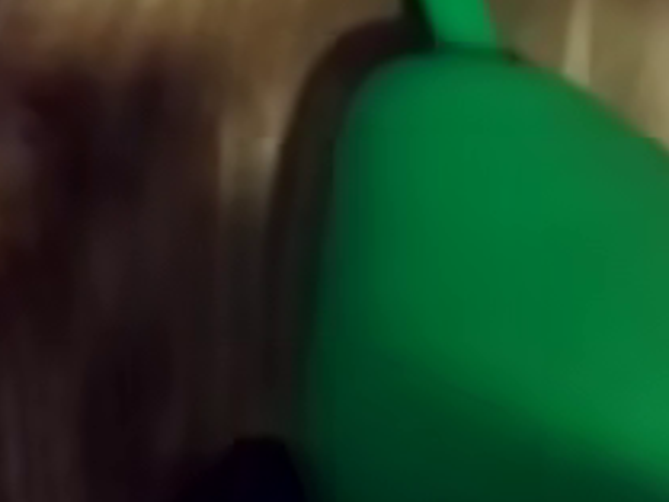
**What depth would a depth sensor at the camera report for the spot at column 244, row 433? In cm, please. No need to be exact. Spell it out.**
Seventeen centimetres.

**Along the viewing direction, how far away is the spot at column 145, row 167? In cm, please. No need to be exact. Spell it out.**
Sixteen centimetres.

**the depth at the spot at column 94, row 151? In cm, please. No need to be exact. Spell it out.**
Sixteen centimetres.

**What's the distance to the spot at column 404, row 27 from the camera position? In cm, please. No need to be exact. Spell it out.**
Sixteen centimetres.

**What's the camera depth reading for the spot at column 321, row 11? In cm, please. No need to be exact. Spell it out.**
Sixteen centimetres.

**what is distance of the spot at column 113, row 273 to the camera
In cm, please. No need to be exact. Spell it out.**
Sixteen centimetres.

